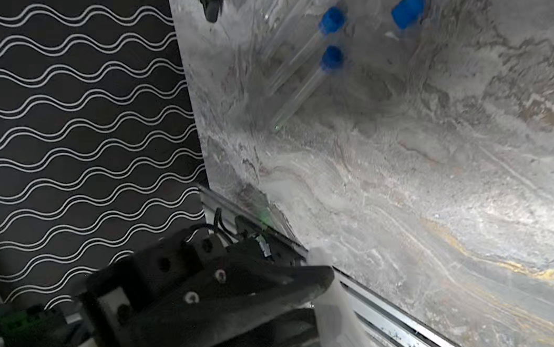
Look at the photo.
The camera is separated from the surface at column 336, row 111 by 35.9 cm.
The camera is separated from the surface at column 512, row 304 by 22.4 cm.
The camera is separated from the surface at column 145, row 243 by 80.9 cm.
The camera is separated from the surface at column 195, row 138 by 83.4 cm.
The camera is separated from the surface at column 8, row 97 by 67.5 cm.
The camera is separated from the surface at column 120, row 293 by 17.7 cm.
